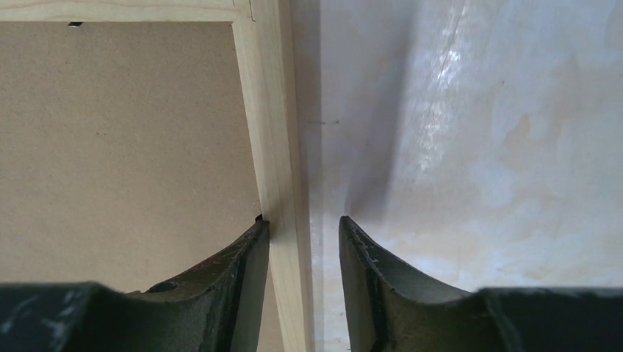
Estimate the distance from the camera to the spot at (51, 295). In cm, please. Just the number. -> 3.2
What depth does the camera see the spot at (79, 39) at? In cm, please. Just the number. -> 12.0
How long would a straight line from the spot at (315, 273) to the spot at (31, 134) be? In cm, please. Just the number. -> 15.9
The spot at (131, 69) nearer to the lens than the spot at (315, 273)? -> Yes.
